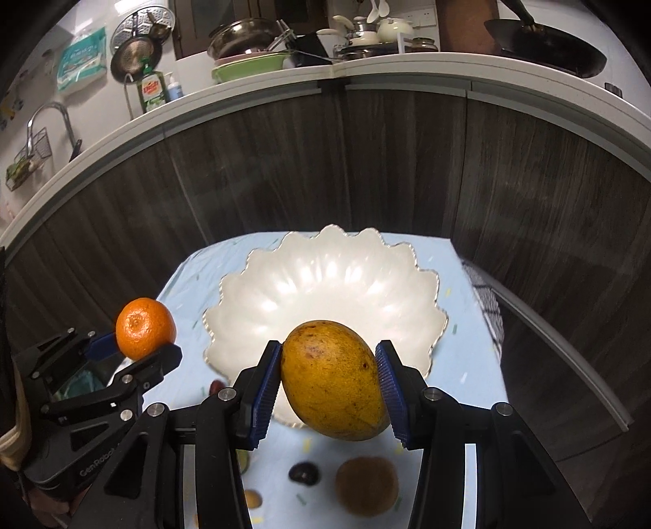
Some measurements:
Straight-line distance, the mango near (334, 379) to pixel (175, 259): 62.6 cm.
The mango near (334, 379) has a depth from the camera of 9.0 cm.
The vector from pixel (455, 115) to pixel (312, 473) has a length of 51.4 cm.
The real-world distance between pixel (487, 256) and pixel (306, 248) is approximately 32.4 cm.
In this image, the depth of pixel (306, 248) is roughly 37.6 cm.
